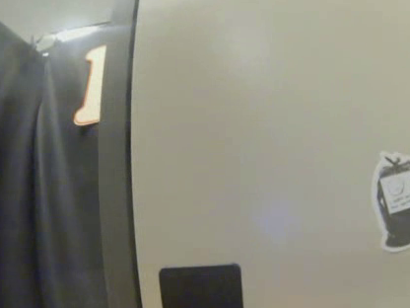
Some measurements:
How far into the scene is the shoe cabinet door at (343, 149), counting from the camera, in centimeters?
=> Depth: 12.0 centimeters.
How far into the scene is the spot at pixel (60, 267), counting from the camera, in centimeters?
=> Depth: 61.0 centimeters.
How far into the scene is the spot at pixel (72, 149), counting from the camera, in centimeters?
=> Depth: 70.7 centimeters.
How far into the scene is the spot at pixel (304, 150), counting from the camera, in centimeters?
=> Depth: 12.3 centimeters.
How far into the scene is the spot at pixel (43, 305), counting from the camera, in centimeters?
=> Depth: 58.5 centimeters.
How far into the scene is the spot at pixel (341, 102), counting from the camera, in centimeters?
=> Depth: 12.6 centimeters.
